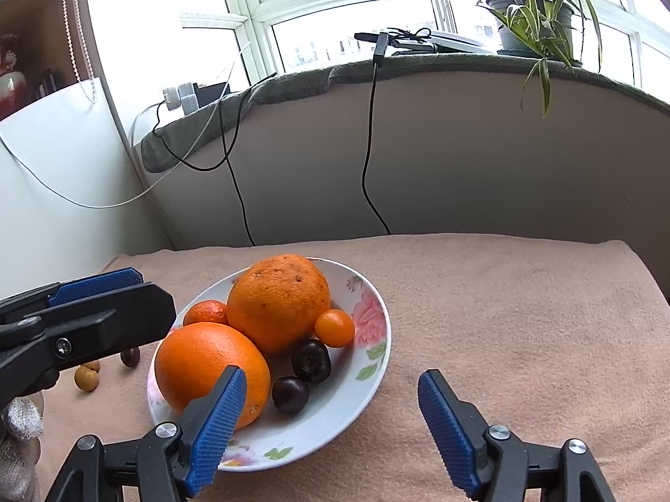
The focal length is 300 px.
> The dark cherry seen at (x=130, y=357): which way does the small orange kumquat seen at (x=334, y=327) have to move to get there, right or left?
Left.
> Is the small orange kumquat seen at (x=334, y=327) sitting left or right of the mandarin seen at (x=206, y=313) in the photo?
Right.
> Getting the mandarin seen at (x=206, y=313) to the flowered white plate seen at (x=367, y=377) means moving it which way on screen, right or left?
Right.
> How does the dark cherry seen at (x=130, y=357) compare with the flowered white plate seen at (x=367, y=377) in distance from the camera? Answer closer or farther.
Farther.
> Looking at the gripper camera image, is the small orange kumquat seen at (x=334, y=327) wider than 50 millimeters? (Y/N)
N.
